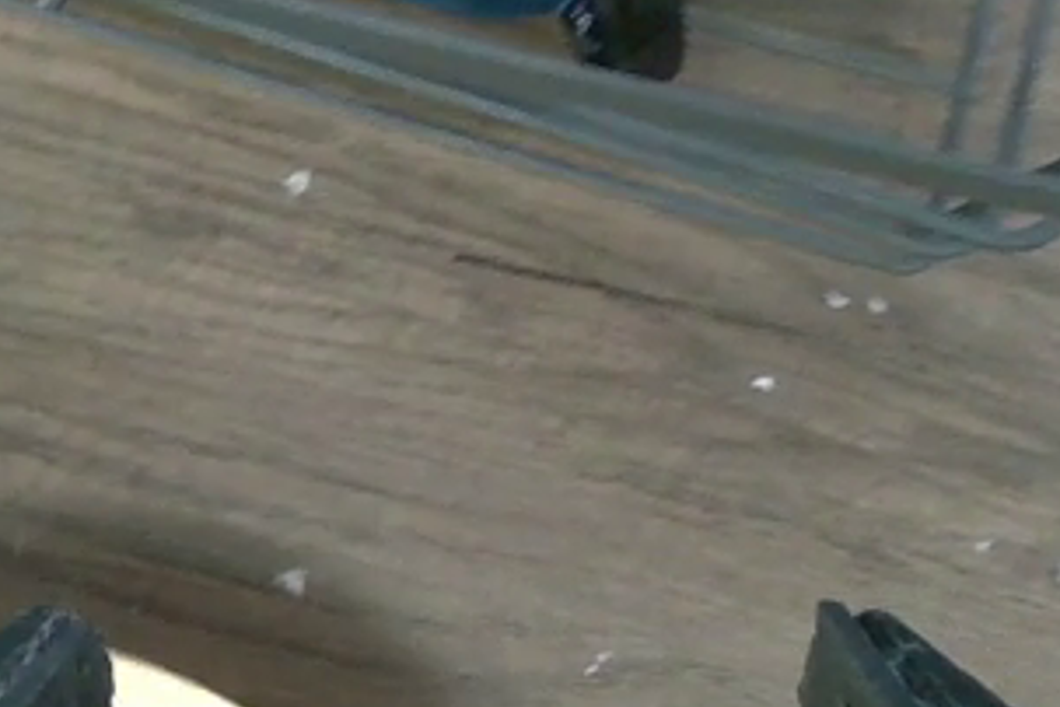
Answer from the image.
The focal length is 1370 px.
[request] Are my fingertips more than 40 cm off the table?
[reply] No
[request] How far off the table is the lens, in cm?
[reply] 28.4
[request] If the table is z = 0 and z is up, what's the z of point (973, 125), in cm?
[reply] 0.0
